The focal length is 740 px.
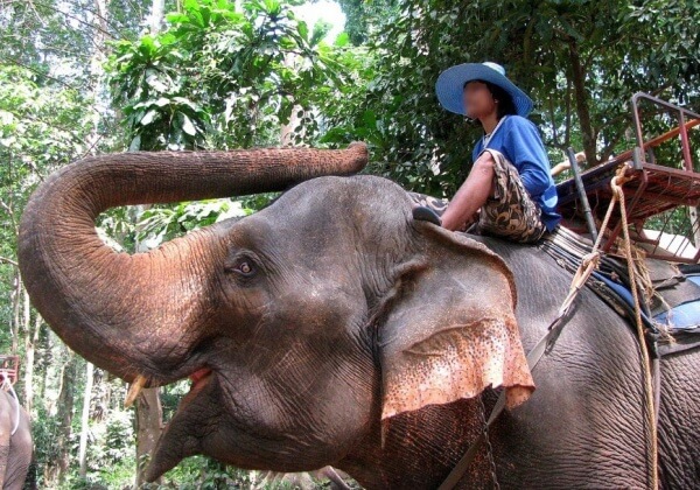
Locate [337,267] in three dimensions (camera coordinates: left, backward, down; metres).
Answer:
(0.04, -2.17, 0.07)

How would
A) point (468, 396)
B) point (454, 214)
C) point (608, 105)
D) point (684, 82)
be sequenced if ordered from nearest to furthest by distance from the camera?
1. point (468, 396)
2. point (454, 214)
3. point (684, 82)
4. point (608, 105)

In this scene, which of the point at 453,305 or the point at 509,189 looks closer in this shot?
the point at 453,305

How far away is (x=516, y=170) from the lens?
2.49m

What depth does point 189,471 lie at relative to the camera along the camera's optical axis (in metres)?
8.80

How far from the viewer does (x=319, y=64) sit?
6527mm

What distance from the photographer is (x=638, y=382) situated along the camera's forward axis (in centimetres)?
230

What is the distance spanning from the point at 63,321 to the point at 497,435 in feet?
4.17

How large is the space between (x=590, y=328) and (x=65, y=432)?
2090 cm

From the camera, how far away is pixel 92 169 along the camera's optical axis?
208 cm

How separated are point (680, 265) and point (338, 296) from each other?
72.9 inches

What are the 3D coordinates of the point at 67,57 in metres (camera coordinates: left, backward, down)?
(6.60, -17.16, -4.37)

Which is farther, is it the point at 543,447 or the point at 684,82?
the point at 684,82

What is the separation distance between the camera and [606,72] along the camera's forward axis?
25.6 feet

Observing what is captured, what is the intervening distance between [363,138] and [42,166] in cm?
909

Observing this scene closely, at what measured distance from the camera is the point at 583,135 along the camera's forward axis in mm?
6691

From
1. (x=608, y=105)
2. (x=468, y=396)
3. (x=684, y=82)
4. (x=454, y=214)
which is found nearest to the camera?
(x=468, y=396)

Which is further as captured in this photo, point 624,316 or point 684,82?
point 684,82

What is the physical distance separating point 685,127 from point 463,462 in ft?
5.35

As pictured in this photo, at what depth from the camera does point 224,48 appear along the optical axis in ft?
20.3

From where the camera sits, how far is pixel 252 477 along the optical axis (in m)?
7.52

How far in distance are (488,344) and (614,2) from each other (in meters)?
4.40

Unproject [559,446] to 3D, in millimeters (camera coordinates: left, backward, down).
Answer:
(-607, -2133, 583)
